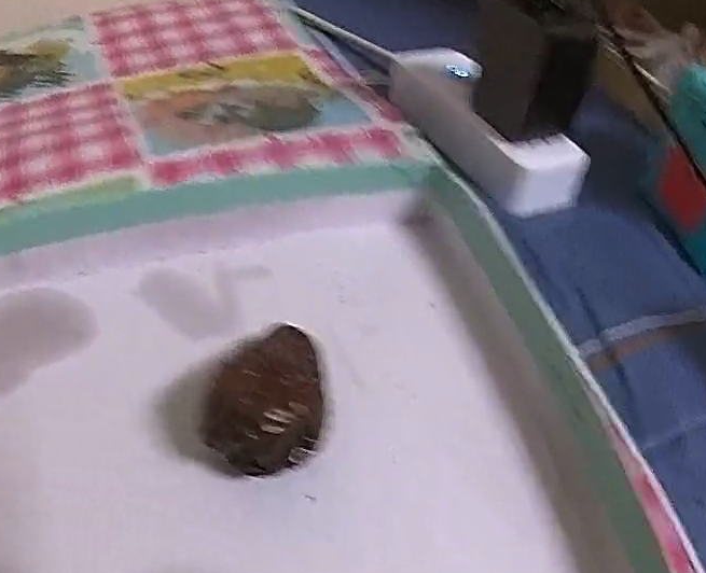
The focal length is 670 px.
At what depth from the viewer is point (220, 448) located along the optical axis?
0.180 metres

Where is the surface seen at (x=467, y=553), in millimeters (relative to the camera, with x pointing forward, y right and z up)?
(185, 36, -77)

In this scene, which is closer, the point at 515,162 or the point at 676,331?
the point at 676,331

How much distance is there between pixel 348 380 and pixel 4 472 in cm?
11.9

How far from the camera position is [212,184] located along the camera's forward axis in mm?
250

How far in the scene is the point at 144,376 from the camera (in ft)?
0.707

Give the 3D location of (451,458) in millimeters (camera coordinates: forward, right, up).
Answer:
(208, 33, -54)

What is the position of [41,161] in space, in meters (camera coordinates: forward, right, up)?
(0.296, -0.147, 0.068)

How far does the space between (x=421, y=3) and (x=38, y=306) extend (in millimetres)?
417

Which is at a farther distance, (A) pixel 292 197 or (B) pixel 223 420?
(A) pixel 292 197

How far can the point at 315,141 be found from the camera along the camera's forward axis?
320 millimetres

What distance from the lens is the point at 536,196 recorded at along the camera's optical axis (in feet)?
1.032

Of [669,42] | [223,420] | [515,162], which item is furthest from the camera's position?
[669,42]

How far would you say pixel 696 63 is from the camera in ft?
1.563

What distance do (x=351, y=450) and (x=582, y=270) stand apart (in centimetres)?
14.7

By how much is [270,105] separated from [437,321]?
16.3 centimetres

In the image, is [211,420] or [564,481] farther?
[564,481]

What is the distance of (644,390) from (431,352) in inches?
3.49

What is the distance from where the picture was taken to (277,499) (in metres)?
0.189

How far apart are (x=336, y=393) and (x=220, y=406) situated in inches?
1.99

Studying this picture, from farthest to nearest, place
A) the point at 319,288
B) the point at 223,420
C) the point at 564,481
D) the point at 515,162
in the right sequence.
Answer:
the point at 515,162 > the point at 319,288 > the point at 564,481 > the point at 223,420

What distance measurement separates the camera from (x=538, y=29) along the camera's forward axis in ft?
0.879

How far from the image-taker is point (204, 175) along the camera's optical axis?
29.2cm
